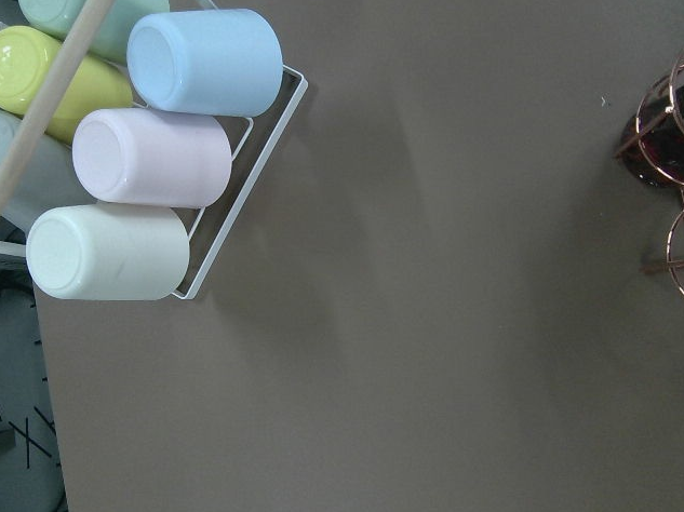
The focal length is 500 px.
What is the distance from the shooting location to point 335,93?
45.1cm

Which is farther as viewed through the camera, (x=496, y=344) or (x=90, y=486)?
(x=90, y=486)

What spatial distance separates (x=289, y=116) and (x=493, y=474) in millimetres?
348

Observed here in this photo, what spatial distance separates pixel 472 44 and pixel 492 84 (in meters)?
0.040

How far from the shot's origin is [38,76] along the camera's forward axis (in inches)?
13.06

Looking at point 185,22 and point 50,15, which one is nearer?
point 185,22

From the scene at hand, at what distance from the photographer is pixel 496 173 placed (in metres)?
0.412

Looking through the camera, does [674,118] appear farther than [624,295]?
No

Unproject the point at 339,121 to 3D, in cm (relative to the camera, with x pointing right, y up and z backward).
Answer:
(-0.2, 12.0, -44.8)

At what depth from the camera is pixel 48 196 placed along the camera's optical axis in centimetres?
37.1

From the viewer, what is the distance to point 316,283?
440mm

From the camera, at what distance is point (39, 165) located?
0.358 metres

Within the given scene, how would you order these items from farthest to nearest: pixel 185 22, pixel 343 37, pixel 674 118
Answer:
pixel 343 37, pixel 185 22, pixel 674 118

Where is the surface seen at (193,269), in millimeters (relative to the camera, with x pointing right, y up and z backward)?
(-137, -13, -466)

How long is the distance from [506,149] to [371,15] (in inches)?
6.75

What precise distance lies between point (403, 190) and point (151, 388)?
29.4 centimetres

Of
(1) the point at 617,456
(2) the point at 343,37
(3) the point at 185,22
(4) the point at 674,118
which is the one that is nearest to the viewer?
(4) the point at 674,118

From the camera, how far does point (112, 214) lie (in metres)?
0.330

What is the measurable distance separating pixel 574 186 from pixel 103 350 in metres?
0.447

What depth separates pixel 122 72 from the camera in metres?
0.400

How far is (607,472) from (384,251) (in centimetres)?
24.0

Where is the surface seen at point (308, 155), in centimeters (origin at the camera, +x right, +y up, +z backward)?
(-3.0, 9.1, -45.2)

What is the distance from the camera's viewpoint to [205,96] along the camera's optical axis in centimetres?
32.6
